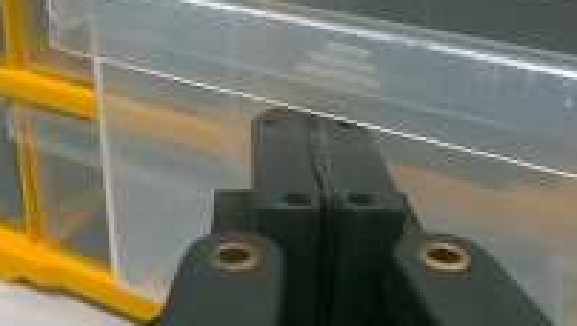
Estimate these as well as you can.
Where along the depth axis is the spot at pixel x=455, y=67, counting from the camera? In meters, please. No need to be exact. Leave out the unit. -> 0.09
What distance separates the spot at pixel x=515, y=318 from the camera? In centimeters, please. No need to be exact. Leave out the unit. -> 6
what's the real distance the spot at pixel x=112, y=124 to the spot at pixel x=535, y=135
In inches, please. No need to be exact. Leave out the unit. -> 4
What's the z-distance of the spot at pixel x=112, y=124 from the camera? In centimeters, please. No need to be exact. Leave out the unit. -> 15
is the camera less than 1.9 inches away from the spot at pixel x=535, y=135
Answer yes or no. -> no
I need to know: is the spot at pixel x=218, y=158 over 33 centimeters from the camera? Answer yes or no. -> no
